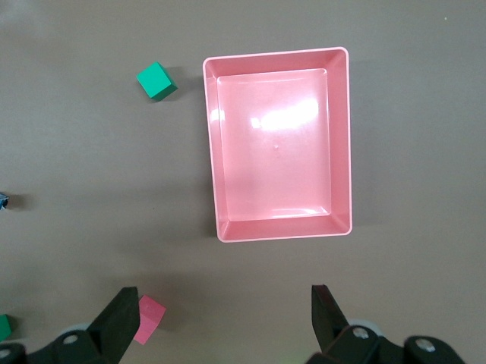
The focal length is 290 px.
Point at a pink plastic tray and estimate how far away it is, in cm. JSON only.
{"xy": [277, 106], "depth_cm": 58.8}
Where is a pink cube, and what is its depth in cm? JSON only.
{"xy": [153, 311], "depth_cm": 63.3}
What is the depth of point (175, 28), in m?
0.570
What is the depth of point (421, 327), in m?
0.653
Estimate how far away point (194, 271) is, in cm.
64.9
